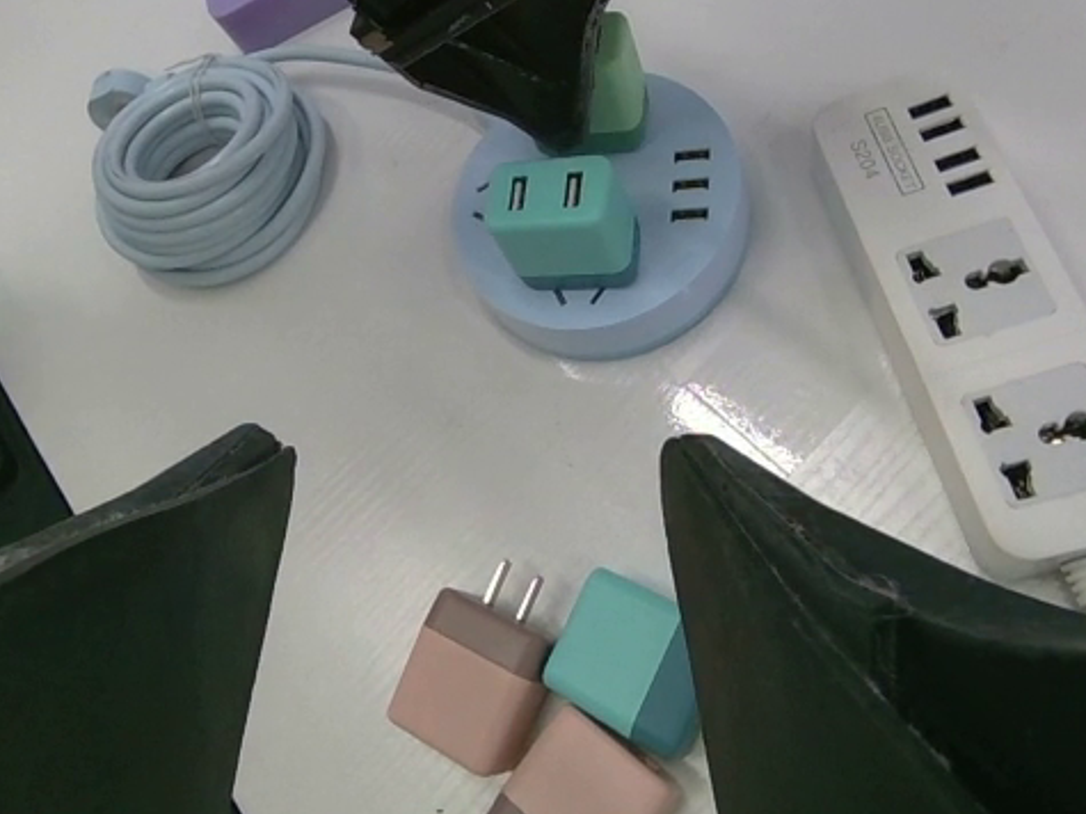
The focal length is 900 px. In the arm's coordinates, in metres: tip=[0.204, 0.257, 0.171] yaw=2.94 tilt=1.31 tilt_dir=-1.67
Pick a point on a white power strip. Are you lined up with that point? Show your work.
White power strip: at (1055, 469)
Spot straight below the gripper: (648, 579)
Gap right in the picture ≈ 0.112 m
Gap up in the picture ≈ 0.021 m
Picture right, in the arm's axes = (cos(yaw), sin(yaw)) = (cos(2.94), sin(2.94)) = (-0.980, 0.200)
Picture up, in the arm's axes = (-sin(yaw), cos(yaw)) = (-0.200, -0.980)
Move = gap right · picture right + gap up · picture up = 0.112 · (-0.980, 0.200) + 0.021 · (-0.200, -0.980) = (-0.114, 0.002) m
Goal = tip + move = (0.204, 0.257) + (-0.114, 0.002) = (0.090, 0.259) m
Distance to move = √((-0.114)² + 0.002²) = 0.114 m
Lined up (within 0.02 m)? 0.114 ≥ 0.02, so no
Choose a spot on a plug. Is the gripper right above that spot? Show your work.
Plug: at (472, 693)
Spot straight below the gripper: (648, 579)
Gap right in the picture ≈ -0.057 m
Gap up in the picture ≈ -0.032 m
Picture right, in the arm's axes = (cos(yaw), sin(yaw)) = (cos(2.94), sin(2.94)) = (-0.980, 0.200)
Picture up, in the arm's axes = (-sin(yaw), cos(yaw)) = (-0.200, -0.980)
Move = gap right · picture right + gap up · picture up = -0.057 · (-0.980, 0.200) + (-0.032) · (-0.200, -0.980) = (0.062, 0.020) m
Goal = tip + move = (0.204, 0.257) + (0.062, 0.020) = (0.266, 0.277) m
Distance to move = √(0.062² + 0.020²) = 0.065 m
Lined up (within 0.02 m)? 0.065 ≥ 0.02, so no
